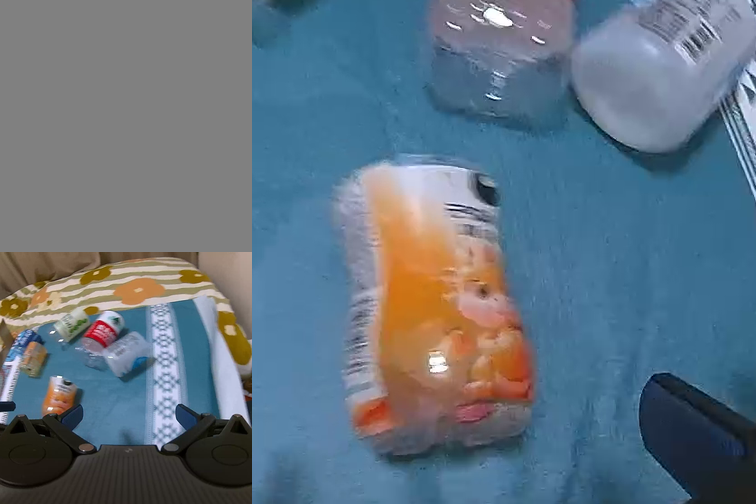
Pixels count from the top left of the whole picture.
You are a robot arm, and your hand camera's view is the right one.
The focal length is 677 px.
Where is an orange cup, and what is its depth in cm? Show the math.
Position in the image: (436, 315)
Edges: (410, 161), (448, 448)
Span in the image = √((448 − 410)² + (448 − 161)²) = 290 px
True span ≈ 8.9 cm
Depth = focal length × true span ÷ span in the image = 677 × 8.9 ÷ 290 = 20.8 cm
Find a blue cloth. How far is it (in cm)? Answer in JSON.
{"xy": [255, 253], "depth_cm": 25.3}
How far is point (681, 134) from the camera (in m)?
0.26
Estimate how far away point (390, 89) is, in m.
0.29
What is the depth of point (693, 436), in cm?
11.6
